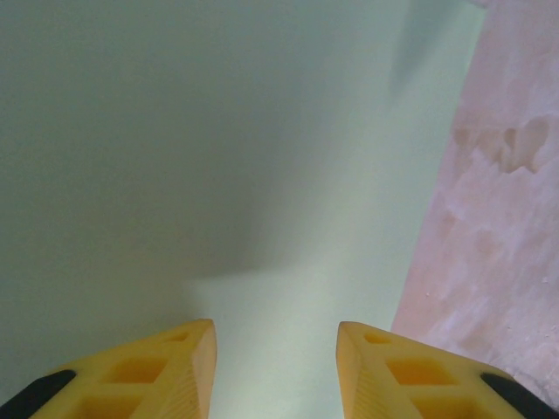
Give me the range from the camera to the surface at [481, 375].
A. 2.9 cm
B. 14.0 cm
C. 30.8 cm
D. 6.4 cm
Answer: D.
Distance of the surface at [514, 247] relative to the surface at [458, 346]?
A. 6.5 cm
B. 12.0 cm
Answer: A.
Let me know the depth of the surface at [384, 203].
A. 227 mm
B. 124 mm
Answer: B.
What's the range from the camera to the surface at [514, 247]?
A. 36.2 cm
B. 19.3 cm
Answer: B.
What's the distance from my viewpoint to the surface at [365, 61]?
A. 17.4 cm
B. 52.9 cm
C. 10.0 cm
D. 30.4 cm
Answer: C.
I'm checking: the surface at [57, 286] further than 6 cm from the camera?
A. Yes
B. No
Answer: A.
